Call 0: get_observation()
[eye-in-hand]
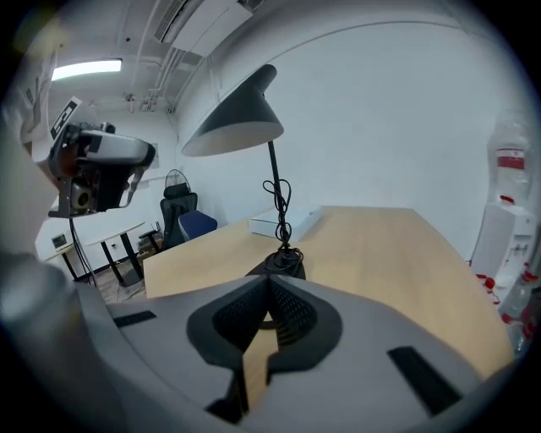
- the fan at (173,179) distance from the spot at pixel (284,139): 229.2 centimeters
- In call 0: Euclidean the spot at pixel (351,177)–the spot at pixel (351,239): 53.6 centimeters
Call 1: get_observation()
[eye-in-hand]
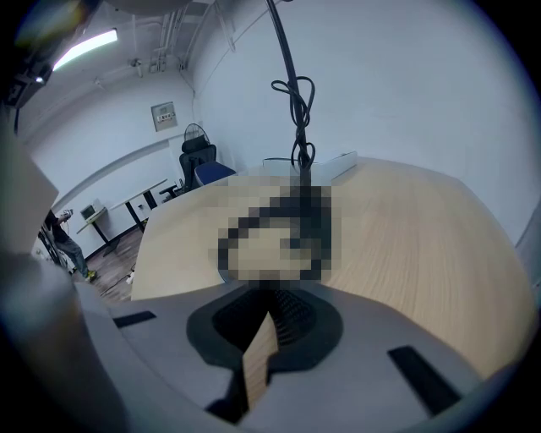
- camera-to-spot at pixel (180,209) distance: 34.2 centimeters
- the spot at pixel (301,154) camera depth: 18.0 centimeters
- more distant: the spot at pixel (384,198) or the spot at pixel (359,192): The spot at pixel (359,192)
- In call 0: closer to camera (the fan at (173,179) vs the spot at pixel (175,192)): The spot at pixel (175,192)
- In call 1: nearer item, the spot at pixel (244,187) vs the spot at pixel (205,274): The spot at pixel (205,274)
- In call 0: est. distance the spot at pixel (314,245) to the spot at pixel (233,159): 128.4 centimeters
